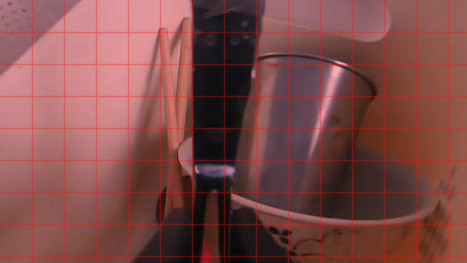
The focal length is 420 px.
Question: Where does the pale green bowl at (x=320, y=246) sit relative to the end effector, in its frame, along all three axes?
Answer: right: 42 mm; down: 29 mm; forward: 35 mm

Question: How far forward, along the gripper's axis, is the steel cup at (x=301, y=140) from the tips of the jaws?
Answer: roughly 94 mm

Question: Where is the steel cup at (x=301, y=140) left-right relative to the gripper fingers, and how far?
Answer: right: 46 mm

